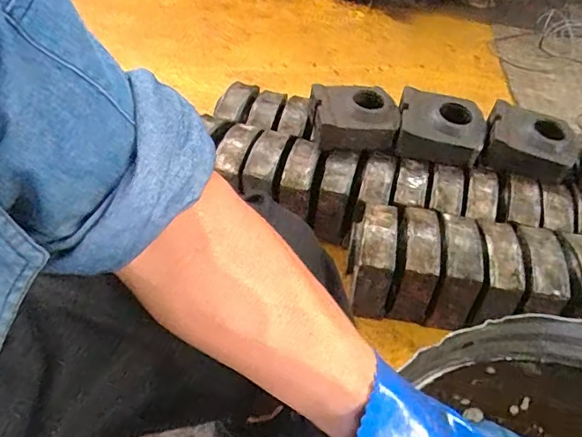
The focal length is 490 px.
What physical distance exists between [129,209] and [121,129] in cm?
4.4

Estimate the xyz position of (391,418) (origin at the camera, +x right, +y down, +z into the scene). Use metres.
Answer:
(0.061, 0.118, 0.303)

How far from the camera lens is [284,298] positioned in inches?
12.27

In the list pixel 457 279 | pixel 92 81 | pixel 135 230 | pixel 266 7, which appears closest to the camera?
pixel 92 81

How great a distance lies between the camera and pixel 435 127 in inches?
41.37

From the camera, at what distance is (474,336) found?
1.695 feet

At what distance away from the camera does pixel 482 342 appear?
1.759 feet

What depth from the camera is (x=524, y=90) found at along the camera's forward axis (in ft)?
5.693

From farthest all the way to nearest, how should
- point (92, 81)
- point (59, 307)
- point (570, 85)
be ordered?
1. point (570, 85)
2. point (59, 307)
3. point (92, 81)

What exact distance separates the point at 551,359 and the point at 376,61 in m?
1.377

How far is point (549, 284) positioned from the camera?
84.6 cm

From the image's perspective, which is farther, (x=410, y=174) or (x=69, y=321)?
(x=410, y=174)

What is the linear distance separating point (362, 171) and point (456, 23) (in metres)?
1.331

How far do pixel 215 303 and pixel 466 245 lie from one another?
69.2cm

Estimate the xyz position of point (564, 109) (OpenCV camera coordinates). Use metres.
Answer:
(0.952, -0.376, 1.617)

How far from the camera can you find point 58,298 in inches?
14.41

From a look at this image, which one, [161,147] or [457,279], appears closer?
[161,147]

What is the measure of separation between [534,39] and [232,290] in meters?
2.025

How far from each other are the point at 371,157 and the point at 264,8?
121.5 centimetres

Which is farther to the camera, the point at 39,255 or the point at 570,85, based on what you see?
the point at 570,85

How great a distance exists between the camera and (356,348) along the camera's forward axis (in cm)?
32.4

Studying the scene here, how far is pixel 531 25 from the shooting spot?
195.0 centimetres

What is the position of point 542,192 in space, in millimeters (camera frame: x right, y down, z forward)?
(533, -54, 1003)
